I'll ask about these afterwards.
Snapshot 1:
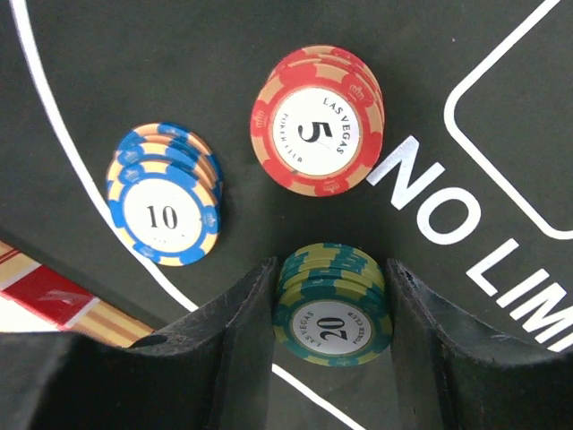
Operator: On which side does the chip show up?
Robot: Left
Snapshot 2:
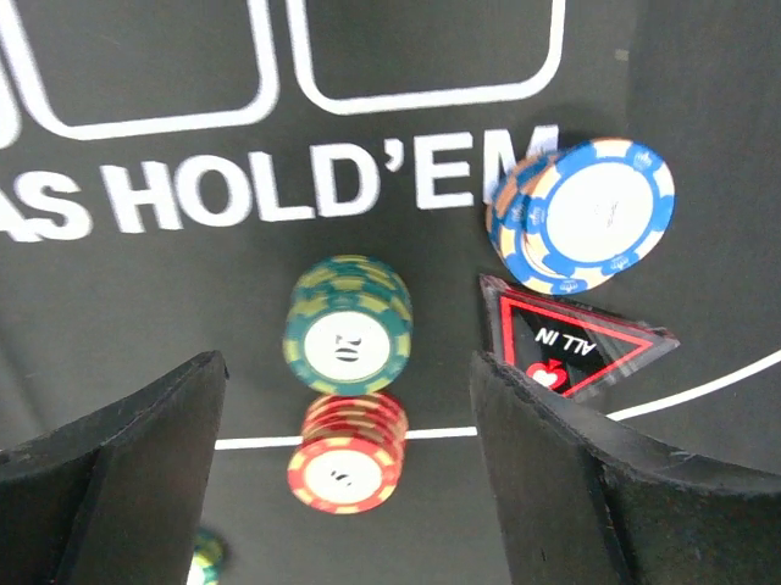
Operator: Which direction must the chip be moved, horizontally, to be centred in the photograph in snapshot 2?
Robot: Left
